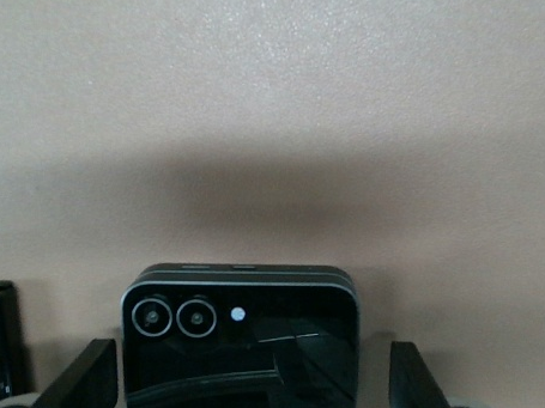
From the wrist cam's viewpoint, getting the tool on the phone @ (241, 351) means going up.
